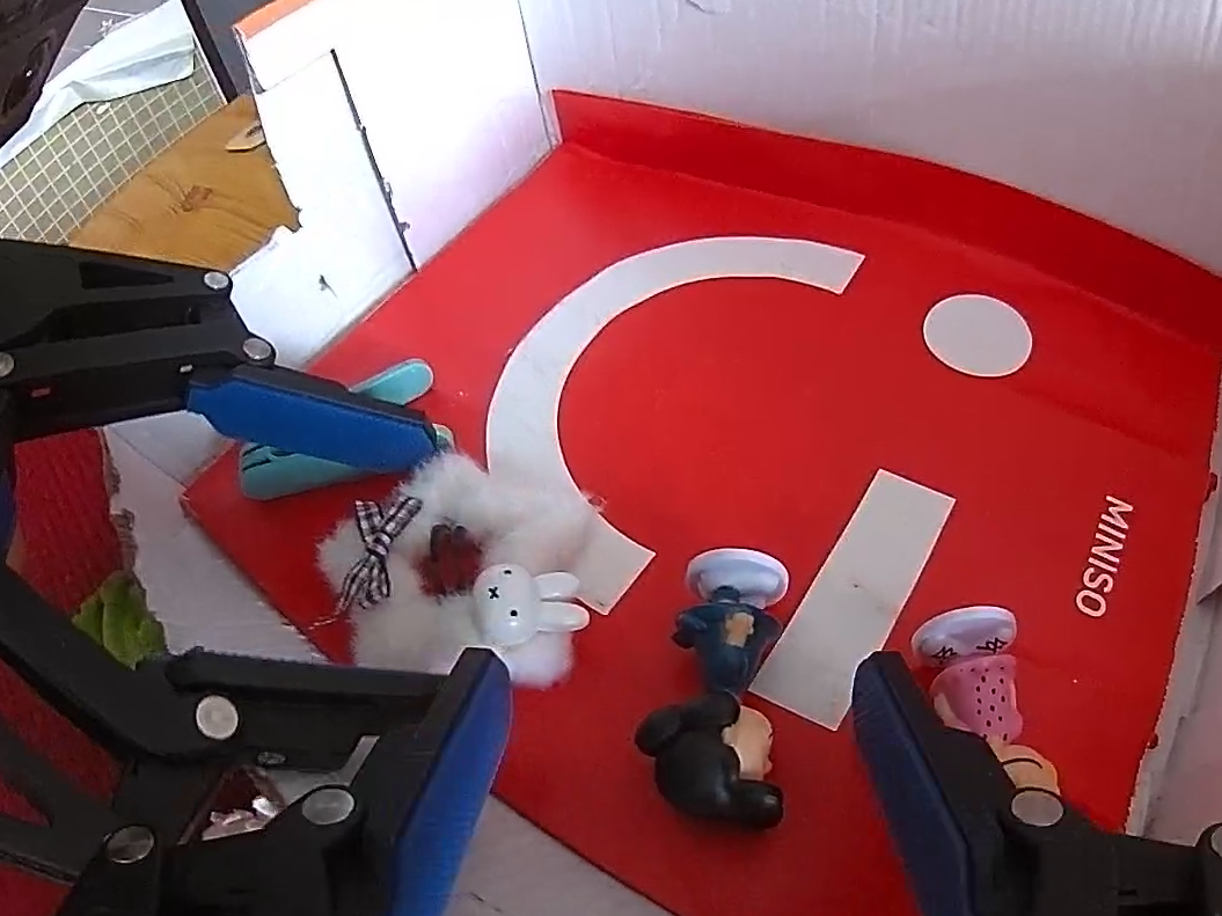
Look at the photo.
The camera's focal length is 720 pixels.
width of the dark-haired figurine at pixel (711, 745)? Measure in millimeters.
20 millimeters
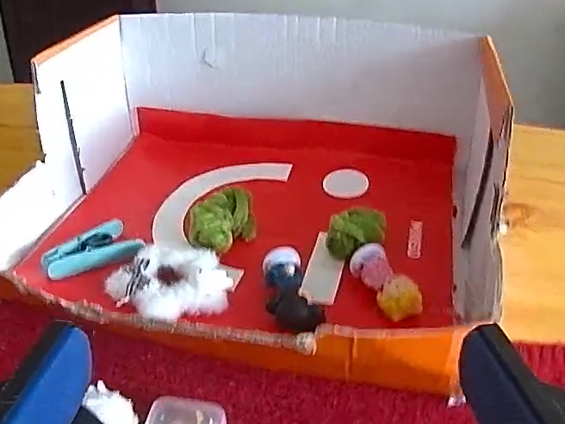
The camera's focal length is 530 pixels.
width of the green fuzzy cloth at pixel (220, 217)? Measure in millimeters.
42 millimeters
